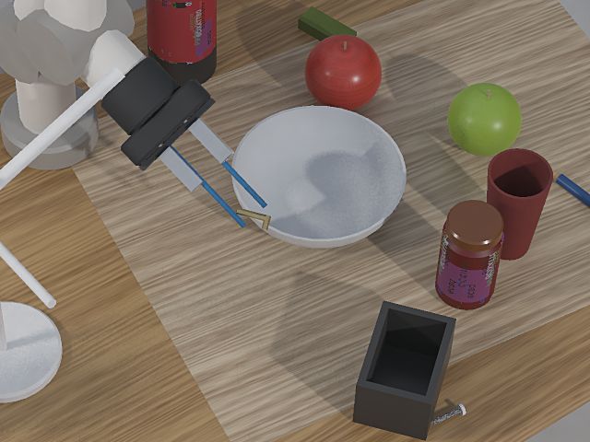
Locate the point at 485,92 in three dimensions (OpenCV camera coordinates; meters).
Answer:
(0.201, -0.136, 2.113)

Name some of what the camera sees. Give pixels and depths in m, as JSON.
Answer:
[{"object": "jar", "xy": [469, 255], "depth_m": 1.953}, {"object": "block", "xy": [322, 25], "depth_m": 2.245}]

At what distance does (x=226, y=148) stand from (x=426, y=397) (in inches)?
12.33

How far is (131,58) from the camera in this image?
6.390 ft

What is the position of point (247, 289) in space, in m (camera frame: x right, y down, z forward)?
(-0.048, 0.070, 2.038)

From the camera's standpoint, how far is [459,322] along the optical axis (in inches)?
79.54

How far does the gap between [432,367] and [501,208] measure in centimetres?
17.4

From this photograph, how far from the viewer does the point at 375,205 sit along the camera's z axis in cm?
209.4

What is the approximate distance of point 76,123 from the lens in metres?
2.120

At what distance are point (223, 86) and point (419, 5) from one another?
0.256 metres

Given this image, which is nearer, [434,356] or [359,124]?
[434,356]

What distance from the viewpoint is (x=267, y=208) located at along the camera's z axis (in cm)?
209.3

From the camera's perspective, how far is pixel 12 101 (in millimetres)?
2137

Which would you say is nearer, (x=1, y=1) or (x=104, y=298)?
(x=104, y=298)

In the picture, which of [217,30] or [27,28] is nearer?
[27,28]

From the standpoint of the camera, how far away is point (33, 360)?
1961 mm

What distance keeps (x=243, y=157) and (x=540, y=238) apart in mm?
322

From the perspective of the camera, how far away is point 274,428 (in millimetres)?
1937
